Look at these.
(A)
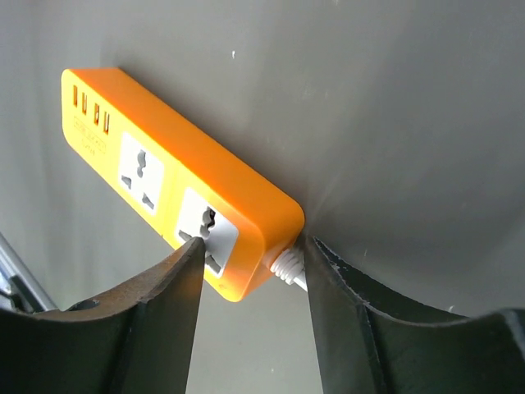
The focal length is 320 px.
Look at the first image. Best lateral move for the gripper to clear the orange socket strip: right.
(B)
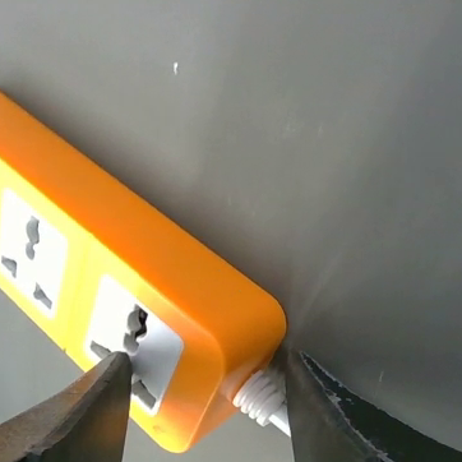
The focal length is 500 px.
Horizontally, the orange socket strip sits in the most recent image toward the left.
